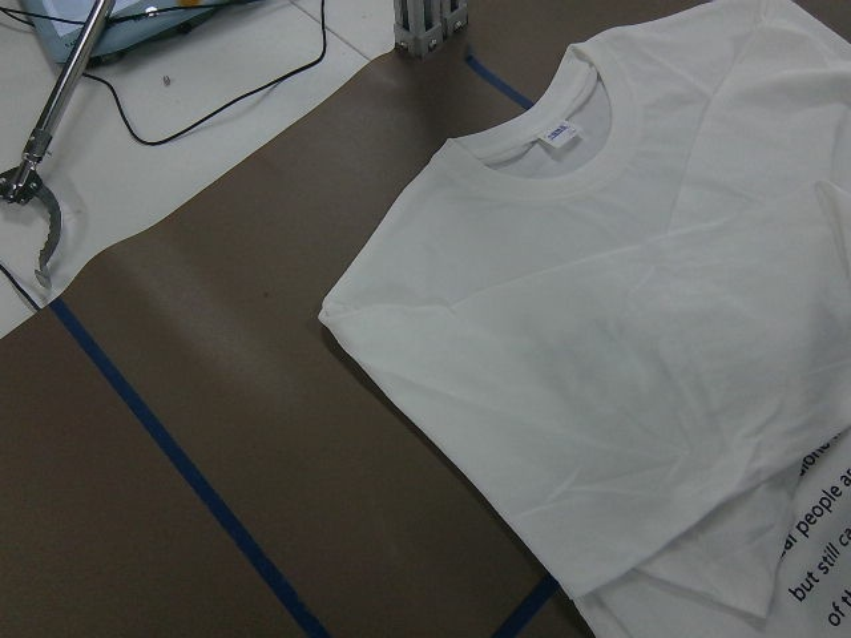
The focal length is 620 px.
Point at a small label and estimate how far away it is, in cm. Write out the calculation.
Location: (556, 136)
Opposite edges: (546, 143), (573, 125)
Size in the image = √((573 - 546)² + (143 - 125)²) = 32 px
True size ≈ 2.9 cm
Depth = focal length · true size / size in the image = 620 · 2.9 / 32 = 56.2 cm
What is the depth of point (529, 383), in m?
0.43
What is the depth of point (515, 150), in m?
0.52
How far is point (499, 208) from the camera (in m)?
0.49
